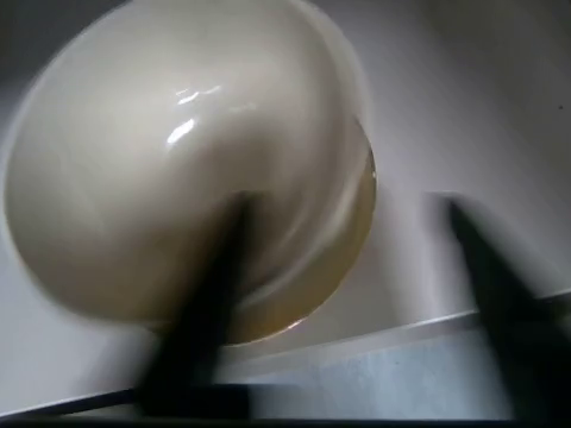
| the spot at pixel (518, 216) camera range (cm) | 18.0 |
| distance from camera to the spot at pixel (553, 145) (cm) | 18.5 |
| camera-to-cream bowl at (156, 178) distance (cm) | 18.4 |
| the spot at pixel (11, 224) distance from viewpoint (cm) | 15.6 |
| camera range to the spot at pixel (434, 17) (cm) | 23.6 |
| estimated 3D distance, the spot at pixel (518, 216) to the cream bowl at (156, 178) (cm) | 17.5 |
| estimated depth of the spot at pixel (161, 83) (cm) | 17.9 |
